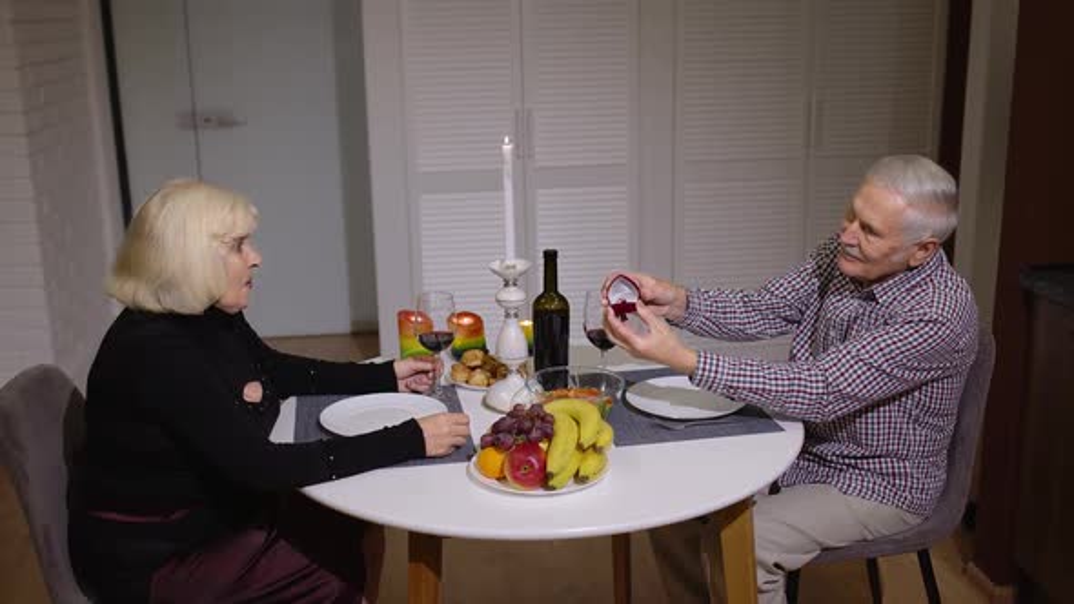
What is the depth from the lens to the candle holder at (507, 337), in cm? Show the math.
Opposite edges: (506, 259), (506, 411)
Real span parallel to the image plane ≈ 28.0 cm
Span in pixels = 411 - 259 = 152 px
Focal length ≈ 1120 px
Distance = focal length × real span / span in pixels = 1120 × 28.0 / 152 = 206.3 cm
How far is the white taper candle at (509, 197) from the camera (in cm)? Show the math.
Opposite edges: (507, 135), (509, 259)
Real span parallel to the image plane ≈ 21.4 cm
Span in pixels = √((509 - 507)² + (259 - 135)²) = 124 px
Distance = focal length × real span / span in pixels = 1120 × 21.4 / 124 = 193.3 cm
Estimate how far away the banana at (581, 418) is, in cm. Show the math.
Opposite edges: (550, 401), (593, 444)
Real span parallel to the image plane ≈ 9.4 cm
Span in pixels = √((593 - 550)² + (444 - 401)²) = 61 px
Distance = focal length × real span / span in pixels = 1120 × 9.4 / 61 = 172.6 cm
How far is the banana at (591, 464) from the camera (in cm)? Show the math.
Opposite edges: (591, 449), (591, 482)
Real span parallel to the image plane ≈ 4.8 cm
Span in pixels = 482 - 449 = 33 px
Distance = focal length × real span / span in pixels = 1120 × 4.8 / 33 = 162.9 cm
